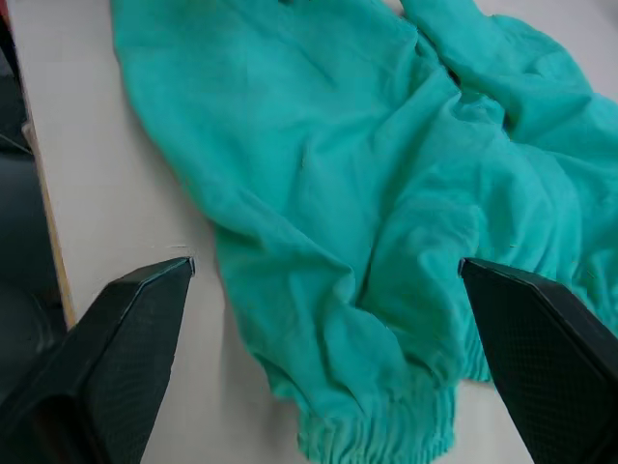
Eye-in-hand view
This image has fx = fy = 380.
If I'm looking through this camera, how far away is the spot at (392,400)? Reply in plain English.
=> I'd estimate 11.2 cm.
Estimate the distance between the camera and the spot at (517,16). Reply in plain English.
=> I'd estimate 40.7 cm.
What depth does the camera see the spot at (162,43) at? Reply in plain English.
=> About 18.6 cm from the camera.
